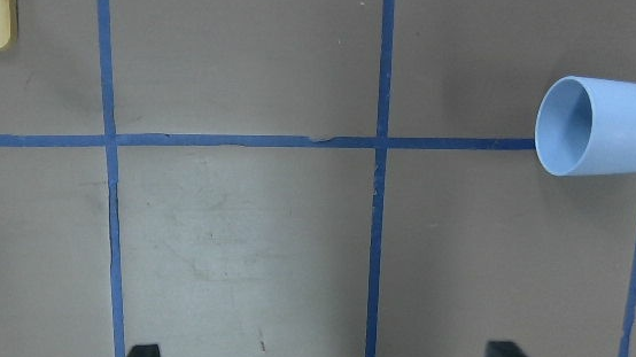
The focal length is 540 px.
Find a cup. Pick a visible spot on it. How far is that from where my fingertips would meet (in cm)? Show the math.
Where the fingertips would meet: pixel (322, 353), depth ≈ 15.9 cm
Cup: pixel (574, 124), depth ≈ 45.3 cm
Forward = object depth - fingertip depth = 45.3 - 15.9 = 29.4 cm
Right of the fingertips ≈ 23.4 cm
Down from the fingertips ≈ -12.2 cm
Distance = sqrt(forward^2 + right^2 + down^2) = sqrt(29.4^2 + 23.4^2 + (-12.2)^2) = 39.5 cm
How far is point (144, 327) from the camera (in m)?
0.510
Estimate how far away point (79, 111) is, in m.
0.471
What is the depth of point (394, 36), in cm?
45.5
